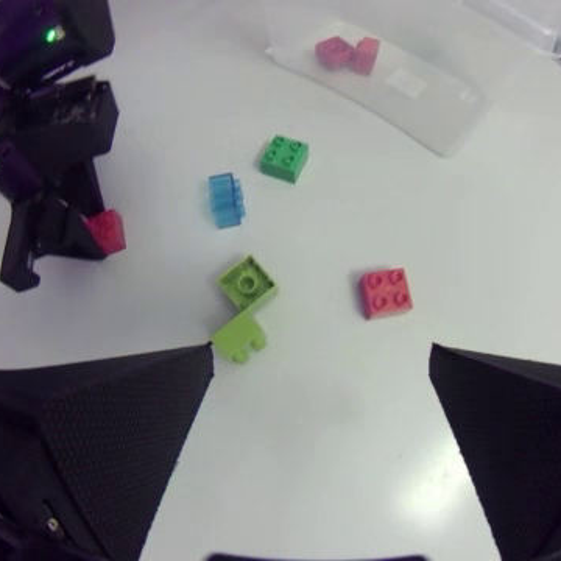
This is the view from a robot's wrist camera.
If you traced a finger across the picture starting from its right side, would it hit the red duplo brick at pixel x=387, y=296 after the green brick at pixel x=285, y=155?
no
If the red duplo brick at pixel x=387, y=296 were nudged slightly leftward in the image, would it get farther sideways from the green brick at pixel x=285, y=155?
no
